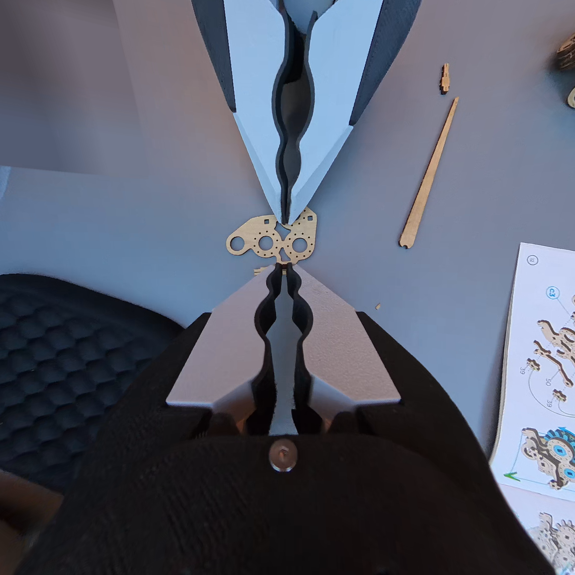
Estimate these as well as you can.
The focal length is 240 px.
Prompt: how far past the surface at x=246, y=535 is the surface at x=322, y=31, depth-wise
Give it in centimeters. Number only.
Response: 5.7

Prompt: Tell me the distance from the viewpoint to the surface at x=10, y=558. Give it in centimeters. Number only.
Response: 16.4

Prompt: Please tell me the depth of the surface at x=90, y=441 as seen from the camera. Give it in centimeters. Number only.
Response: 15.4

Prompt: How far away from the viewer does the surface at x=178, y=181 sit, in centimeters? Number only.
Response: 17.4

